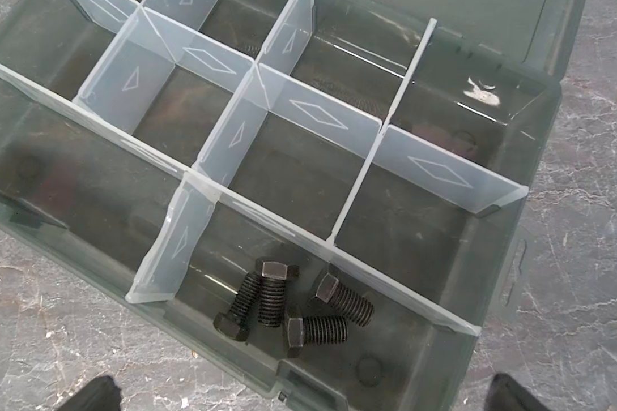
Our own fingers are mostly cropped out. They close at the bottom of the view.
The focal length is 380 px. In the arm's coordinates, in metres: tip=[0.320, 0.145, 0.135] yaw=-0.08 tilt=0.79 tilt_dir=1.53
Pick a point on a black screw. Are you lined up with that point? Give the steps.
Black screw: at (336, 294)
Where the gripper would land if lowered straight down: (307, 358)
Gap right in the picture: about 0.016 m
Gap up in the picture: about 0.031 m
Picture right, in the arm's axes = (cos(yaw), sin(yaw)) = (cos(-0.08), sin(-0.08)) = (0.997, -0.080)
Picture up, in the arm's axes = (-sin(yaw), cos(yaw)) = (0.080, 0.997)
Move = gap right * picture right + gap up * picture up = 0.016 * (0.997, -0.080) + 0.031 * (0.080, 0.997) = (0.018, 0.030) m
Goal = tip + move = (0.320, 0.145) + (0.018, 0.030) = (0.338, 0.175) m
Distance to move = sqrt(0.018^2 + 0.030^2) = 0.035 m
Lined up (within 0.02 m)? 0.035 >= 0.02, so no
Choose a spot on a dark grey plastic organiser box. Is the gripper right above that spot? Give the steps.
Dark grey plastic organiser box: at (184, 150)
Where the gripper would land if lowered straight down: (307, 358)
Gap right in the picture: about -0.078 m
Gap up in the picture: about 0.116 m
Picture right, in the arm's axes = (cos(yaw), sin(yaw)) = (cos(-0.08), sin(-0.08)) = (0.997, -0.080)
Picture up, in the arm's axes = (-sin(yaw), cos(yaw)) = (0.080, 0.997)
Move = gap right * picture right + gap up * picture up = -0.078 * (0.997, -0.080) + 0.116 * (0.080, 0.997) = (-0.068, 0.122) m
Goal = tip + move = (0.320, 0.145) + (-0.068, 0.122) = (0.252, 0.267) m
Distance to move = sqrt((-0.068)^2 + 0.122^2) = 0.140 m
Lined up (within 0.02 m)? 0.140 >= 0.02, so no
